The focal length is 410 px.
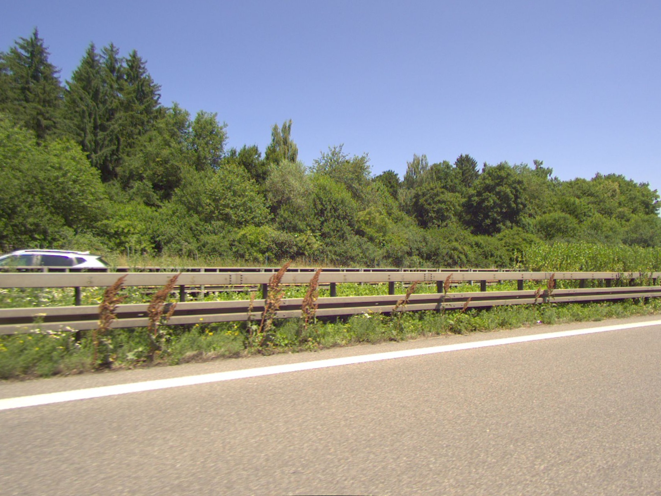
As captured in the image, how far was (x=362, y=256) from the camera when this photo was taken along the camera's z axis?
38.9m

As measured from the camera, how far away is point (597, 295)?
12057mm

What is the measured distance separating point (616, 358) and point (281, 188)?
36484mm

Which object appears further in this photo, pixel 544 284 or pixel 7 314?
pixel 544 284

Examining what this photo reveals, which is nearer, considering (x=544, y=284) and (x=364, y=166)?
(x=544, y=284)

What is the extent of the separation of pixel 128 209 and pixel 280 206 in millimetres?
12944

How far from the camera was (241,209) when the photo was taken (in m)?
35.8

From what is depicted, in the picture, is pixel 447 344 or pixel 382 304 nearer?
pixel 447 344

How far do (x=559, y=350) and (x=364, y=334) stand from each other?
3.06 m

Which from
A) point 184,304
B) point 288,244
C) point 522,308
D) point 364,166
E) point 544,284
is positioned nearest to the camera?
point 184,304

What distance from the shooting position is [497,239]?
170ft

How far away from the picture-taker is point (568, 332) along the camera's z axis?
7.95 metres

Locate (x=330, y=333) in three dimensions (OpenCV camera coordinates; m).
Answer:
(0.00, 1.35, 6.65)

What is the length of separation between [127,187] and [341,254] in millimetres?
25629

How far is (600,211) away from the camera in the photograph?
74.9m

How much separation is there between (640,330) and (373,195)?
43558mm

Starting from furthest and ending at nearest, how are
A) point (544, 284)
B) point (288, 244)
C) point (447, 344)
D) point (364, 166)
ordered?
point (364, 166)
point (288, 244)
point (544, 284)
point (447, 344)

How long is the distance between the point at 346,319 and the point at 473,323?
2770 mm

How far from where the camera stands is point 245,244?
34.3 m

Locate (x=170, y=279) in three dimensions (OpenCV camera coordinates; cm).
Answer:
(-234, 44, 598)

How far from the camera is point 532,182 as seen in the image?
69.9 meters

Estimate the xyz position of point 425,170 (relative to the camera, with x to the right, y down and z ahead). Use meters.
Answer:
(16.99, -13.38, 72.91)

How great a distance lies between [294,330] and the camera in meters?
6.36
